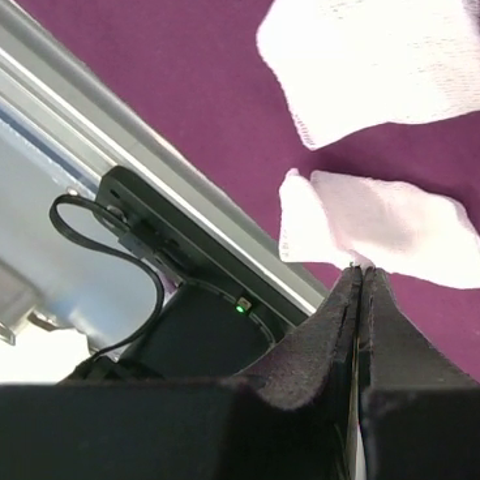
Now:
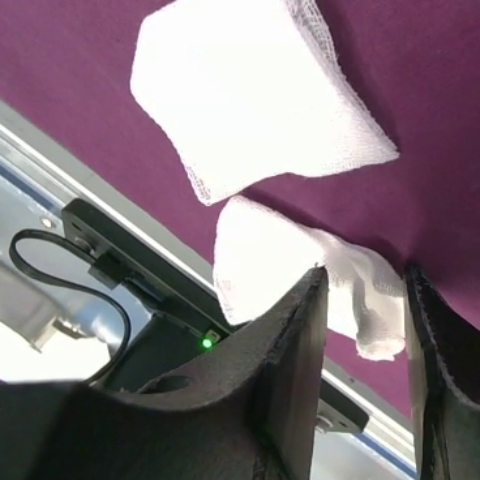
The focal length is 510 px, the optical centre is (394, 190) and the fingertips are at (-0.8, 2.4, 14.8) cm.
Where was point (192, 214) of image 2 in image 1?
[258, 174]
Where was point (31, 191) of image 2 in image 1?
[62, 160]
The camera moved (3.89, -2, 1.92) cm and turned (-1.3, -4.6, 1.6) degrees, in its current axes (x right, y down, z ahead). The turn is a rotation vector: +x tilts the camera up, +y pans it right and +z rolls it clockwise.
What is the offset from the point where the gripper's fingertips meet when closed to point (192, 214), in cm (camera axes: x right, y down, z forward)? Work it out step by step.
Same point in image 1: (258, 174)
Lens distortion: small
Without the rotation = (258, 174) rotated by (1.3, 4.6, -1.6) degrees = (300, 166)
Disparity in x = 300 - 192 = 108 px
Pixels from centre = 300 - 394 = -94 px
Depth = (focal length * move right - pixels from centre * move ahead) / disparity = (510 * 3.89 - (-94) * 1.92) / 108 = (1983.9 - (-180.48)) / 108 = 2164.38 / 108 = 20.0 cm
Right of the camera = (x - centre x) * depth / focal length = (192 - 394) * 20.0 / 510 = -7.9 cm
Down from the camera = (y - centre y) * depth / focal length = (214 - 190) * 20.0 / 510 = 0.9 cm
From the fingertips = (right, down, depth) - fingertips = (-7.9, 0.9, 20.0) - (-0.8, 2.4, 14.8) = (-7.1, -1.5, 5.2) cm
Between the fingers? no
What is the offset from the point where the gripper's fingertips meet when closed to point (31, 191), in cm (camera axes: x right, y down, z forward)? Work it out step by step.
Same point in image 1: (62, 160)
Lens distortion: small
Without the rotation = (62, 160) rotated by (1.3, 4.6, -1.6) degrees = (116, 158)
Disparity in x = 116 - 31 = 85 px
Pixels from centre = 116 - 394 = -278 px
Depth = (focal length * move right - pixels from centre * move ahead) / disparity = (510 * 3.89 - (-278) * 1.92) / 85 = (1983.9 - (-533.76)) / 85 = 2517.66 / 85 = 29.6 cm
Right of the camera: about -21.4 cm
Down from the camera: about 0.0 cm
From the fingertips = (right, down, depth) - fingertips = (-21.4, 0.0, 29.6) - (-0.8, 2.4, 14.8) = (-20.6, -2.4, 14.8) cm
Between the fingers? no
